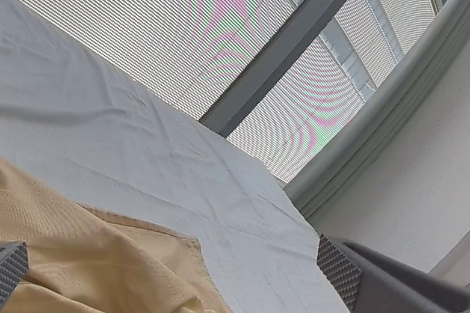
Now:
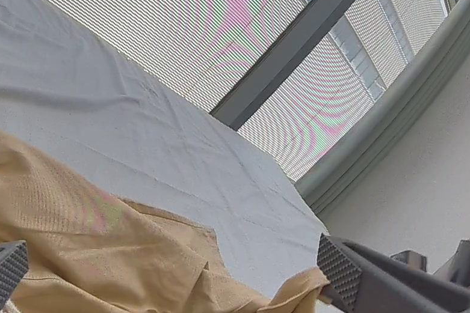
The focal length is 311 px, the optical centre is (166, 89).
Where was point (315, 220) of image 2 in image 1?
[305, 224]
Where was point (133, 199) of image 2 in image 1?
[116, 211]
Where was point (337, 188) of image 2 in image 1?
[330, 189]
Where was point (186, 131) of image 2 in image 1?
[174, 141]
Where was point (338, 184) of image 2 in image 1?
[330, 185]
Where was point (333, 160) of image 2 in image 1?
[325, 163]
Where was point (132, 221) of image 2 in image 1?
[107, 234]
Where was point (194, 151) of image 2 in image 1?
[182, 159]
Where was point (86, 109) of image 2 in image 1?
[72, 120]
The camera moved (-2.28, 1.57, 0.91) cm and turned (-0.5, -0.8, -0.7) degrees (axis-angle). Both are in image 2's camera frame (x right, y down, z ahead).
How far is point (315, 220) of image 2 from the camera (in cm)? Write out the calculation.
In image 1: (305, 224)
Lens distortion: too large to triangulate
Depth by eye ≈ 113.9 cm
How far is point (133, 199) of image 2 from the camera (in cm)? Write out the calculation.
In image 1: (116, 211)
Lens distortion: too large to triangulate
Depth by eye ≈ 43.8 cm
